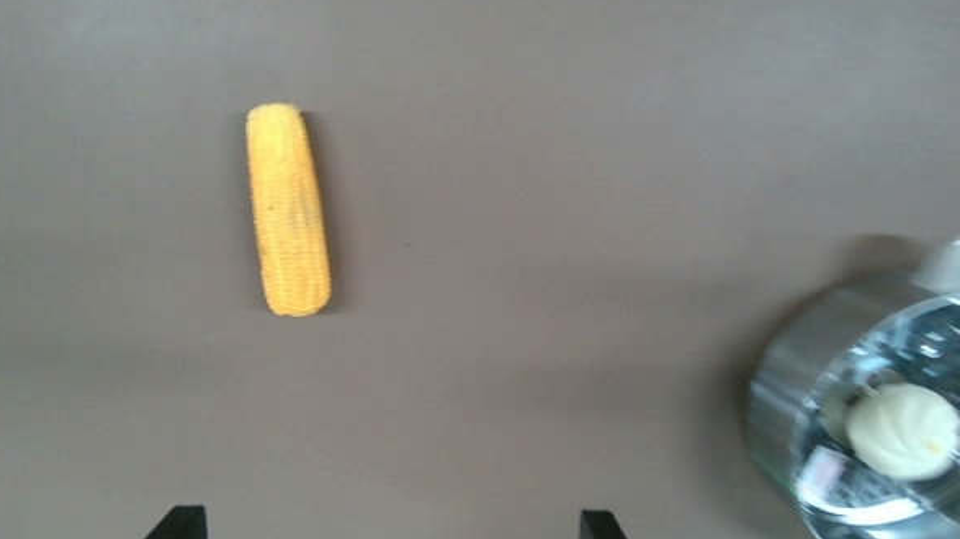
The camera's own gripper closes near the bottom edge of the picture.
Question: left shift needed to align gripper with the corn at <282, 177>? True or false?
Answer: true

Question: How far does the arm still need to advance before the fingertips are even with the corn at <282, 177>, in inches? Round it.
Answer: 12 inches or so.

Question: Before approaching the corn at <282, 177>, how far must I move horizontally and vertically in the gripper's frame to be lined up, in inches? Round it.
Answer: Shift 4 inches left and 4 inches up.

